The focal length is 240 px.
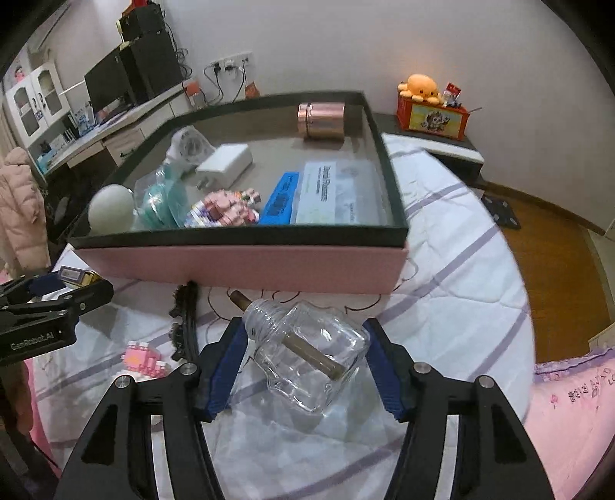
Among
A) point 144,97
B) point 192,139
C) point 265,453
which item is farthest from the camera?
point 144,97

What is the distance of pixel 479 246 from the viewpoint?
0.152 metres

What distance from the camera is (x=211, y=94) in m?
1.027

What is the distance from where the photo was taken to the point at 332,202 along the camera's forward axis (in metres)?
0.144

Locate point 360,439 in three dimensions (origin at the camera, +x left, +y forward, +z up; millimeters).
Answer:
(-30, 96, -91)

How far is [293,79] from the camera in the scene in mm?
941

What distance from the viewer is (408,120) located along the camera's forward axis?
0.844 m

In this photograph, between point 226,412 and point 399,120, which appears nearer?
point 226,412

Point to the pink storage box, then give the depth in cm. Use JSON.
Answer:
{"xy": [246, 262], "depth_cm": 12.9}

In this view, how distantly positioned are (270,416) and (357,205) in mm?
133

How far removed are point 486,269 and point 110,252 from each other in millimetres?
289

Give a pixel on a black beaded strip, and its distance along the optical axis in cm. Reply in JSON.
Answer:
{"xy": [188, 319], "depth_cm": 14.0}

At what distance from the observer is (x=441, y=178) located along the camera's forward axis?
0.200 m

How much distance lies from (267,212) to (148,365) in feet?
0.441

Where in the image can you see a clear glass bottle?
[308, 358]

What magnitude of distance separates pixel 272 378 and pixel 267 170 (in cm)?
19.6

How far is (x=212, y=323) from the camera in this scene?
144 millimetres

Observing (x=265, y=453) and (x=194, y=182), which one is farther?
(x=194, y=182)

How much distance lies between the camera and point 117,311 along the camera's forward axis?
0.508 ft

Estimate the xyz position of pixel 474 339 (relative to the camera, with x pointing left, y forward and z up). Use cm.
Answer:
(-10.8, 11.5, -4.8)

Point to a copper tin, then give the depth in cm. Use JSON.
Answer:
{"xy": [323, 119], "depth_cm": 22.4}
